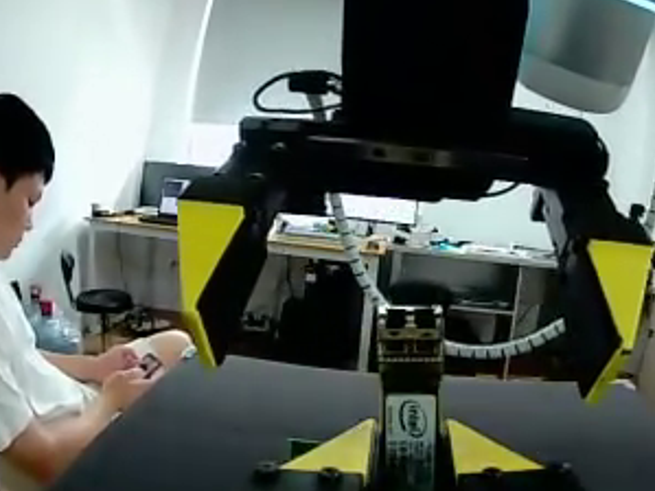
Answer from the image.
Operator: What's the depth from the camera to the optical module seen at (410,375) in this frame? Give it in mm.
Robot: About 98 millimetres.
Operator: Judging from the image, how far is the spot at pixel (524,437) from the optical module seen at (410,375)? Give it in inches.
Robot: About 18.0 inches.
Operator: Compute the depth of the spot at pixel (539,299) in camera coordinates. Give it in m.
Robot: About 2.674 metres.
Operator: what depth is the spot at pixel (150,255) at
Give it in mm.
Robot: About 3015 millimetres.
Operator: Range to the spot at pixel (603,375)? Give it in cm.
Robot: About 8.6 centimetres.
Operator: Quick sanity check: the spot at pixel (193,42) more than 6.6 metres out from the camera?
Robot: No.
